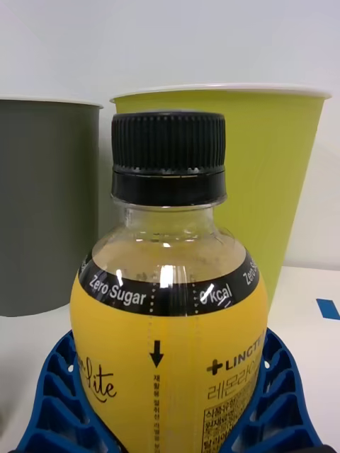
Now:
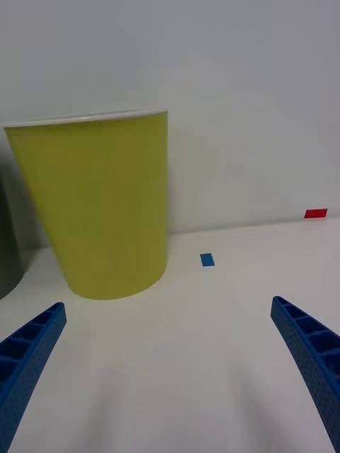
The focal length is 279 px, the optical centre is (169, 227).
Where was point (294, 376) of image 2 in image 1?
out of view
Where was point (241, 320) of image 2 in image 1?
out of view
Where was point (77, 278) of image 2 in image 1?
hidden
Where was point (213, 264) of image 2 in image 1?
[338, 317]
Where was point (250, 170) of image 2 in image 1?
out of view
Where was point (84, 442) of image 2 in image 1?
out of view
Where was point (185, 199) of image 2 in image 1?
[301, 225]
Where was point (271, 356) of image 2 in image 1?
out of view
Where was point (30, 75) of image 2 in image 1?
[149, 58]
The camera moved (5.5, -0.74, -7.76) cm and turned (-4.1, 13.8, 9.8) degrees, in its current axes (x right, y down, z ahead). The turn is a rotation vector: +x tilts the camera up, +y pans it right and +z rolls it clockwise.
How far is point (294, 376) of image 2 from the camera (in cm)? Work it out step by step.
Match in image 1: out of view, so can't triangulate
Depth by eye ≈ 25.7 cm
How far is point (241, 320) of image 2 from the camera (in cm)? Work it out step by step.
Match in image 1: out of view, so can't triangulate
Depth by eye ≈ 32.5 cm
